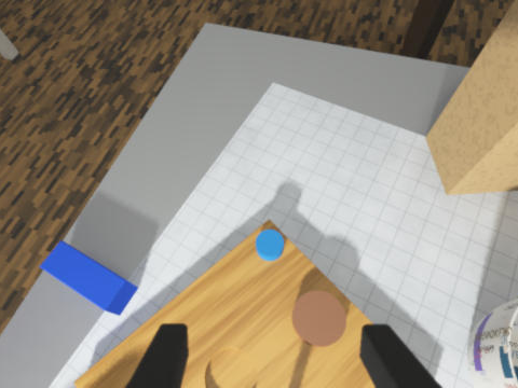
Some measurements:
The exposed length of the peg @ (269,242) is 12 mm.
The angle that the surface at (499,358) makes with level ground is 89 deg.
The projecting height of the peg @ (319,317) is 11 mm.
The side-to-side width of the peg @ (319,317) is 38 mm.
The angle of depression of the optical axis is 62 deg.
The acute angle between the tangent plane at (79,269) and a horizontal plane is 0 deg.
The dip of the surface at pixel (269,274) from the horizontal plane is 0 deg.
